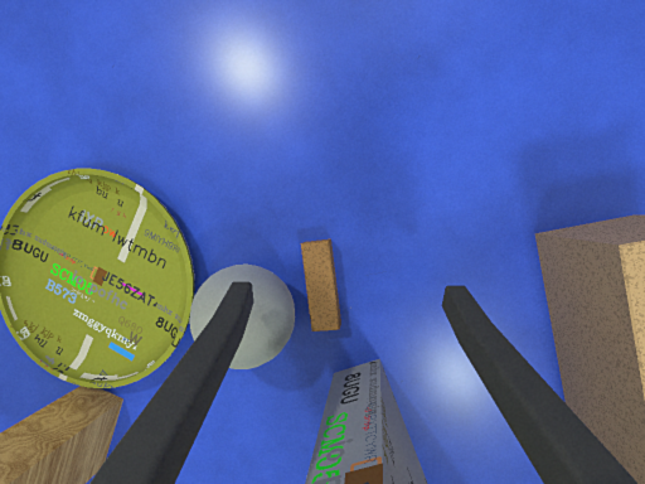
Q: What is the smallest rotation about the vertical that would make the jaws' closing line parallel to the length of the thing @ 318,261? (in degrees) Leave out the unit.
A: 82
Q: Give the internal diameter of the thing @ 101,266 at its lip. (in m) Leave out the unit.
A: 0.134
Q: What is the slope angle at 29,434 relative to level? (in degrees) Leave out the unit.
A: 90
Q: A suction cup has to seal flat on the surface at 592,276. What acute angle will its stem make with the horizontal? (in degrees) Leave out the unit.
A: 0
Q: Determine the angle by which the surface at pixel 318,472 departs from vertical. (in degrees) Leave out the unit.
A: 0
